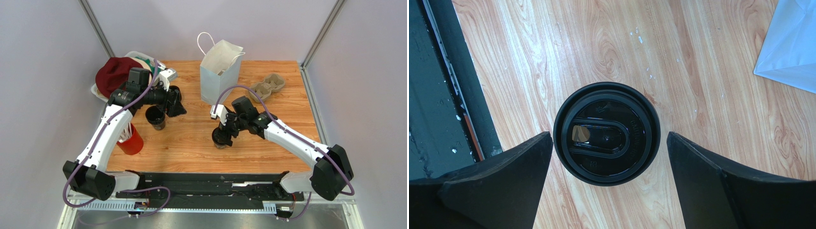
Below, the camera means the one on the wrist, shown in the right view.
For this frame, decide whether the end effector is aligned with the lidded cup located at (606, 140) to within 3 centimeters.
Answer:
Yes.
